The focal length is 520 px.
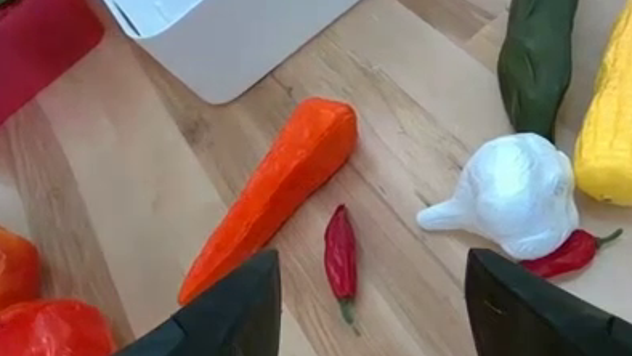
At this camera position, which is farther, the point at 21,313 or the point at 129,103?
the point at 129,103

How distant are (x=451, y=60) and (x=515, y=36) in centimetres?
4.8

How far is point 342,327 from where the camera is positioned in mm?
264

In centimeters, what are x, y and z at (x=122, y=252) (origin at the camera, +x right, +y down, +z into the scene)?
(-12.6, 4.9, 34.2)

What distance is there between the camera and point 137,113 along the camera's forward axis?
1.332 ft

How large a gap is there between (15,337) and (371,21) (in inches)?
11.26

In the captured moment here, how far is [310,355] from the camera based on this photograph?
26.3 centimetres

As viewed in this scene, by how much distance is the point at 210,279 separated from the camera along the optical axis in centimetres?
29.4

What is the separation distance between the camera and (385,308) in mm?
260

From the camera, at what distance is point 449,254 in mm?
262

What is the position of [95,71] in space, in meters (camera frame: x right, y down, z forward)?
(-0.191, -0.092, 0.455)

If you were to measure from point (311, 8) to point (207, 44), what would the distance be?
3.02 inches

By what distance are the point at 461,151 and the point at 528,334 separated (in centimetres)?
21.9

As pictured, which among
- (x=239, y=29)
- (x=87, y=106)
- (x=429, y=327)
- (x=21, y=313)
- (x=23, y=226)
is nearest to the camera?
(x=429, y=327)

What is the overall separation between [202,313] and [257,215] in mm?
218

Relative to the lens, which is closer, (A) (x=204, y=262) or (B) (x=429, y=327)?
(B) (x=429, y=327)

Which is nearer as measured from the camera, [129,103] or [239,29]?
[239,29]

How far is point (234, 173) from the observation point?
0.34 meters

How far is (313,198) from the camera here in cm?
30.9

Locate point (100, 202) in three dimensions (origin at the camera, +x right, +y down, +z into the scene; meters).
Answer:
(-0.153, 0.018, 0.373)

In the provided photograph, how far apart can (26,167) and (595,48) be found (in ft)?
1.37

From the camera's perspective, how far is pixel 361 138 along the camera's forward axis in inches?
12.47

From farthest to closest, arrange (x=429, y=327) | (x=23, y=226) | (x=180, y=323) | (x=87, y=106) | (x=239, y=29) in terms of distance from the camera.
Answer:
(x=87, y=106)
(x=23, y=226)
(x=239, y=29)
(x=429, y=327)
(x=180, y=323)
